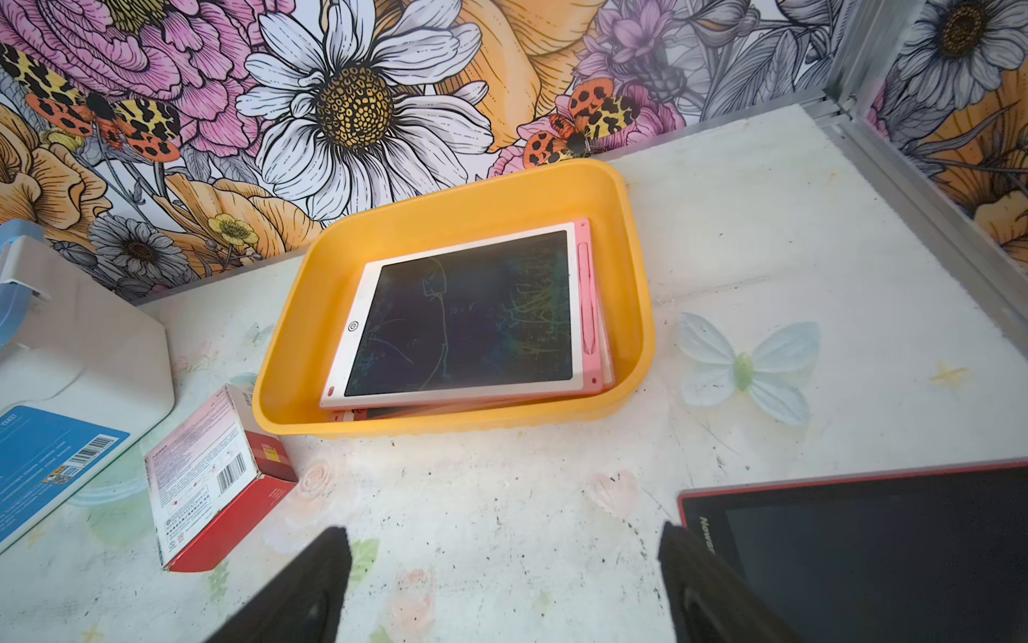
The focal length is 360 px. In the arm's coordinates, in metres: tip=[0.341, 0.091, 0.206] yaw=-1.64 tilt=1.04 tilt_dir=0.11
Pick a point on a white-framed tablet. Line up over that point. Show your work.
White-framed tablet: at (466, 318)
Where the gripper would land: (587, 562)
Offset right in the picture ≈ -0.099 m
Offset up in the picture ≈ 0.200 m
Picture right, in the arm's axes = (cos(yaw), sin(yaw)) = (cos(-1.64), sin(-1.64)) = (-0.069, -0.998)
Picture up, in the arm's axes = (-sin(yaw), cos(yaw)) = (0.998, -0.069)
Move = offset right · picture right + offset up · picture up = -0.099 · (-0.069, -0.998) + 0.200 · (0.998, -0.069) = (0.206, 0.085) m
Target = tip + move = (0.341, 0.091) + (0.206, 0.085) = (0.547, 0.176) m
Distance to move = √(0.206² + 0.085²) = 0.223 m
Lined up to begin with (within 0.02 m)? 0.223 ≥ 0.02, so no
